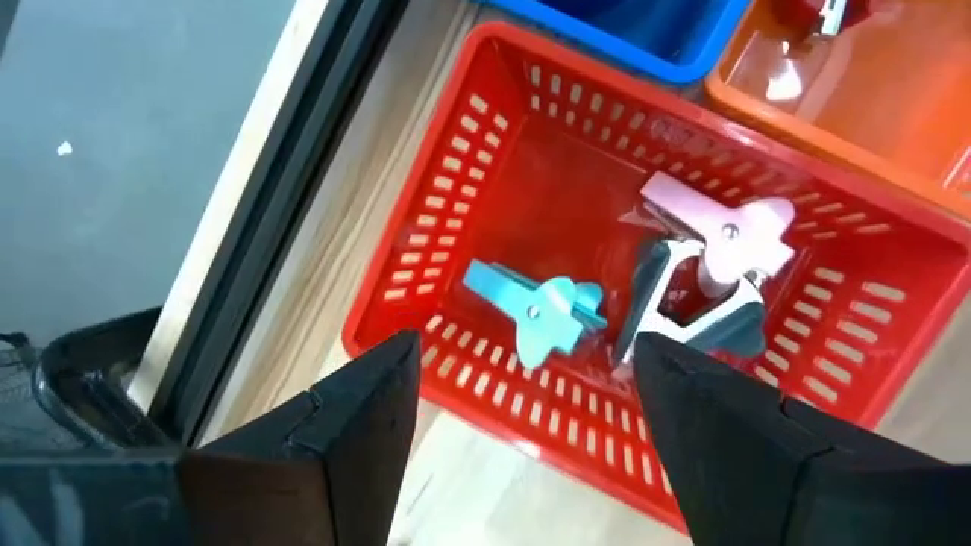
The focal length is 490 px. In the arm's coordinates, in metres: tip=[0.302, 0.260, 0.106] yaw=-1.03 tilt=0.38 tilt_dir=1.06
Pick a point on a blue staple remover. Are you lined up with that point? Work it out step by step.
Blue staple remover: pixel (534, 308)
Going straight down, the gripper lands at: (552, 333)
Gap right in the image ≈ -0.006 m
Gap up in the image ≈ 0.007 m
Image right, in the arm's axes = (cos(yaw), sin(yaw)) = (cos(-1.03), sin(-1.03)) = (0.515, -0.857)
Image up, in the arm's axes = (-sin(yaw), cos(yaw)) = (0.857, 0.515)
Move = gap right * image right + gap up * image up = -0.006 * (0.515, -0.857) + 0.007 * (0.857, 0.515) = (0.003, 0.009) m
Goal = tip + move = (0.302, 0.260) + (0.003, 0.009) = (0.305, 0.269) m
Length of the move = sqrt(0.003^2 + 0.009^2) = 0.009 m
Lined up (within 0.02 m)? 0.009 < 0.02, so yes
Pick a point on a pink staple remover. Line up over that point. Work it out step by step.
Pink staple remover: pixel (713, 251)
Going straight down, the gripper lands at: (552, 333)
Gap right in the image ≈ 0.050 m
Gap up in the image ≈ 0.026 m
Image right, in the arm's axes = (cos(yaw), sin(yaw)) = (cos(-1.03), sin(-1.03)) = (0.515, -0.857)
Image up, in the arm's axes = (-sin(yaw), cos(yaw)) = (0.857, 0.515)
Move = gap right * image right + gap up * image up = 0.050 * (0.515, -0.857) + 0.026 * (0.857, 0.515) = (0.048, -0.029) m
Goal = tip + move = (0.302, 0.260) + (0.048, -0.029) = (0.350, 0.231) m
Length of the move = sqrt(0.048^2 + (-0.029)^2) = 0.056 m
Lined up before the move (within 0.02 m)? 0.056 >= 0.02, so no
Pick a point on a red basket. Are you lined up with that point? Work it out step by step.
Red basket: pixel (455, 228)
Going straight down, the gripper lands at: (552, 333)
Gap right in the image ≈ -0.040 m
Gap up in the image ≈ 0.037 m
Image right, in the arm's axes = (cos(yaw), sin(yaw)) = (cos(-1.03), sin(-1.03)) = (0.515, -0.857)
Image up, in the arm's axes = (-sin(yaw), cos(yaw)) = (0.857, 0.515)
Move = gap right * image right + gap up * image up = -0.040 * (0.515, -0.857) + 0.037 * (0.857, 0.515) = (0.011, 0.053) m
Goal = tip + move = (0.302, 0.260) + (0.011, 0.053) = (0.313, 0.313) m
Length of the move = sqrt(0.011^2 + 0.053^2) = 0.054 m
Lined up (within 0.02 m)? 0.054 >= 0.02, so no
